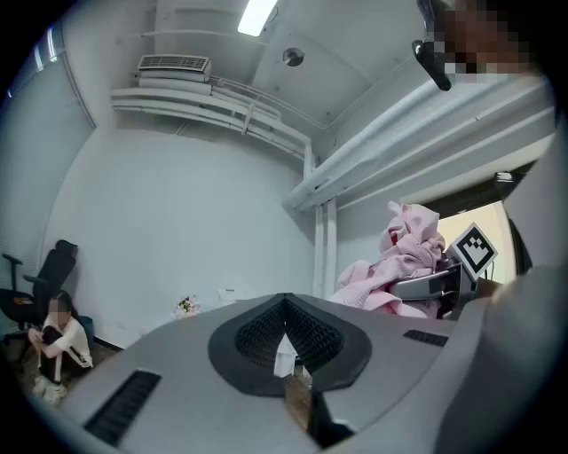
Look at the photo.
Can you tell how far point column 280, row 228 is from the camera?
(A) 150 centimetres
(B) 675 centimetres
(C) 71 centimetres
(D) 318 centimetres
-> (A) 150 centimetres
Which is nearest the camera out of point column 328, row 191 and point column 221, row 144?
(A) point column 328, row 191
(B) point column 221, row 144
-> (A) point column 328, row 191
Tell me the distance from the viewpoint to point column 296, row 232.
(A) 80 centimetres
(B) 158 centimetres
-> (B) 158 centimetres
What's the camera's distance to point column 252, row 130?
(A) 86 centimetres
(B) 188 centimetres
(C) 127 centimetres
-> (C) 127 centimetres
What's the range from the camera to point column 214, row 156?
(A) 132 centimetres
(B) 199 centimetres
-> (A) 132 centimetres
dist point column 214, row 156 to point column 221, row 144?
(A) 21 centimetres
(B) 14 centimetres
-> (A) 21 centimetres
